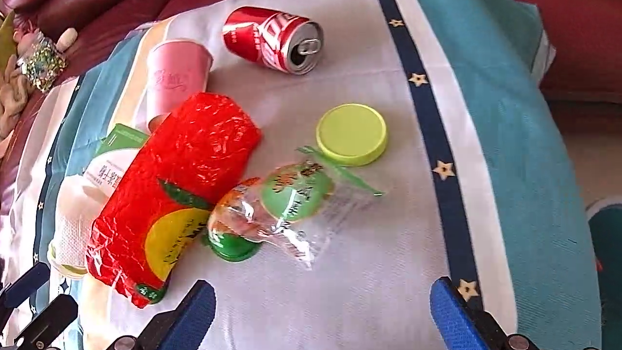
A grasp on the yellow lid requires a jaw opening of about 0.055 meters.
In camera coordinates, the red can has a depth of 0.230 meters.
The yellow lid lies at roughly 0.227 meters from the camera.
